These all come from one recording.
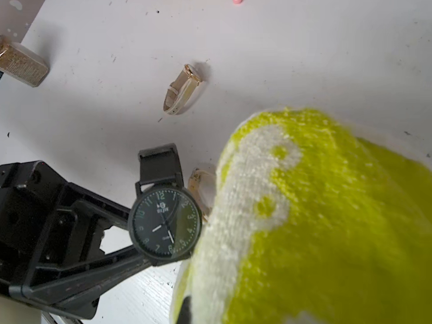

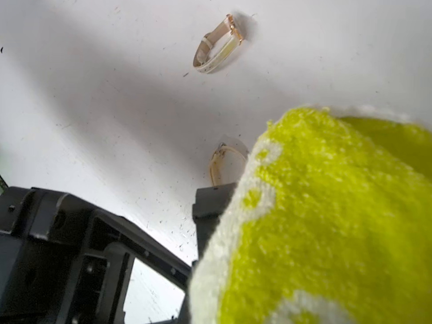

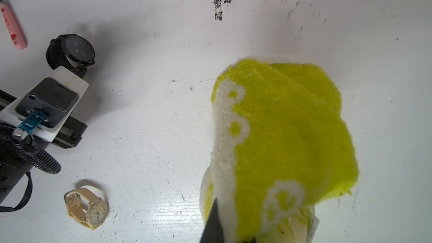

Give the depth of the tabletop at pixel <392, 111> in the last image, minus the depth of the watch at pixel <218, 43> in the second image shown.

-0.162 m

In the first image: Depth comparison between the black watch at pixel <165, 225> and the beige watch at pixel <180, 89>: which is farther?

the beige watch

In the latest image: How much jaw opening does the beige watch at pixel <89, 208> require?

about 0.051 m

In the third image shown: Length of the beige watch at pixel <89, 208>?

about 0.078 m

